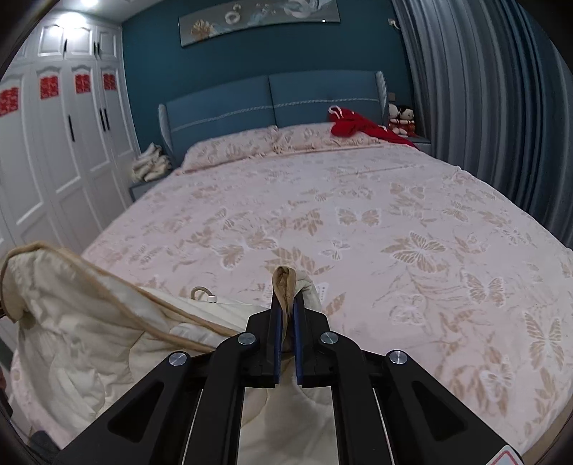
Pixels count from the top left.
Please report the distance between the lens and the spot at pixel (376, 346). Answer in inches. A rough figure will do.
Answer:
10 in
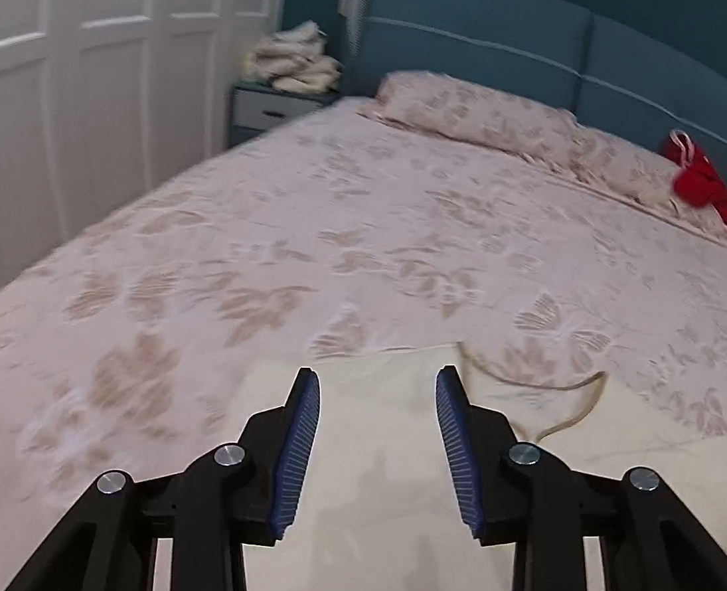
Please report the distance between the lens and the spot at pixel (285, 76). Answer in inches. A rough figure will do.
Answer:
59 in
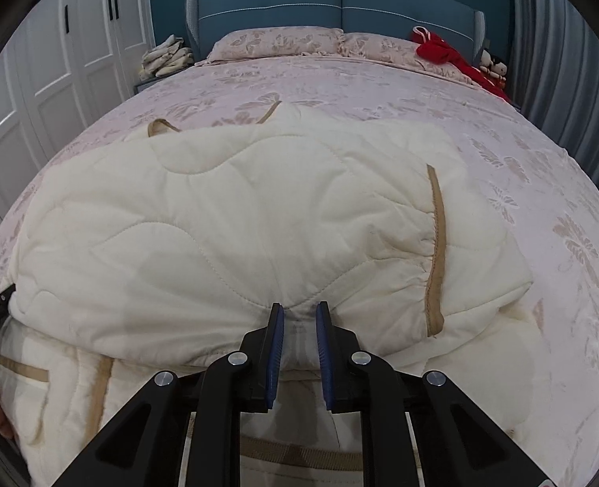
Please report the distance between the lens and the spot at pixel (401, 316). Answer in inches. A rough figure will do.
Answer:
4 in
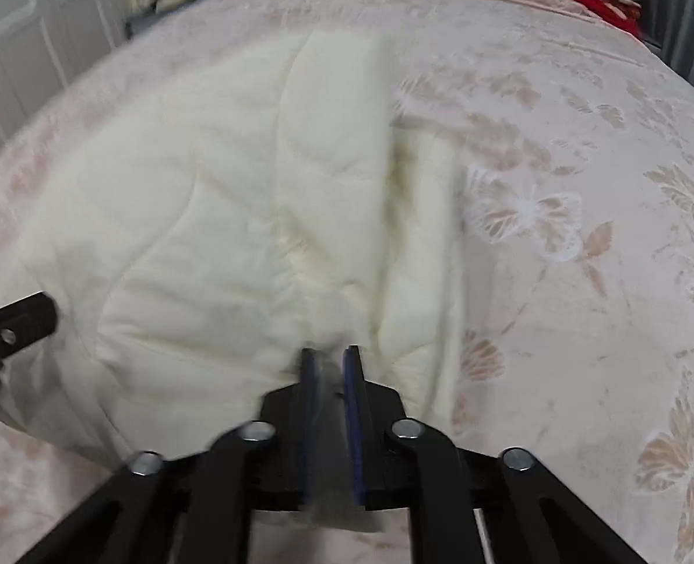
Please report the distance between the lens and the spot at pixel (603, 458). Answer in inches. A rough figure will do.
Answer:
6 in
